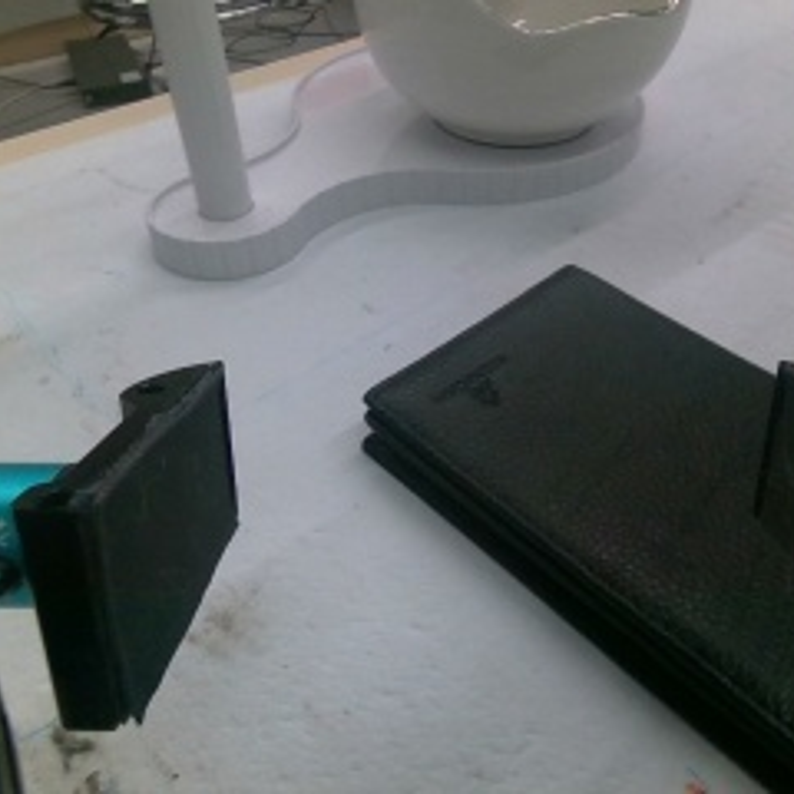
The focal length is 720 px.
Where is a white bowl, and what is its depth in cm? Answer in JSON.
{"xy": [517, 71], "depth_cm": 26.0}
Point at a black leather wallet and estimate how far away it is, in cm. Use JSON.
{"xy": [570, 428], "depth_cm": 18.6}
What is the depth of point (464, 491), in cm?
17.4
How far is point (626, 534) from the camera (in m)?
0.162
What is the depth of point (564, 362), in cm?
20.3
